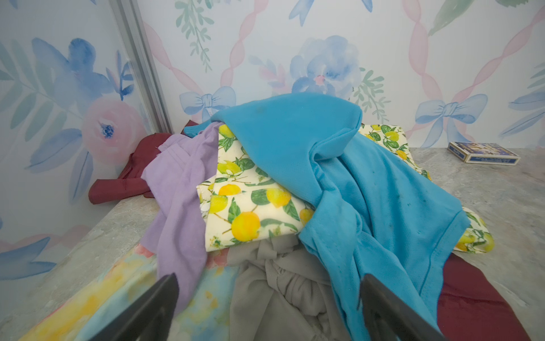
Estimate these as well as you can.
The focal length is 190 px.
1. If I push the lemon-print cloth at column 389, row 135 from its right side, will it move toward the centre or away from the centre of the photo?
toward the centre
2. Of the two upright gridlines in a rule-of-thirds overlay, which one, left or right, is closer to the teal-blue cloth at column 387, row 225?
right
